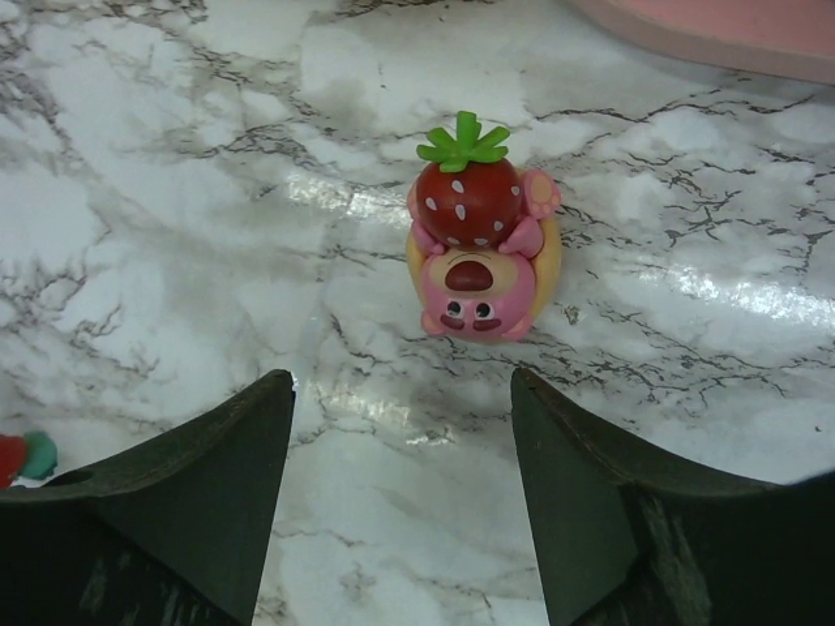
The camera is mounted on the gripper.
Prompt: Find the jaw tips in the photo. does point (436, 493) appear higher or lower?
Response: lower

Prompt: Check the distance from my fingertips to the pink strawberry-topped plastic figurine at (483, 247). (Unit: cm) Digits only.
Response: 4.7

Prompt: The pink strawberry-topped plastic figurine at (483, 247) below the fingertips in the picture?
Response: no

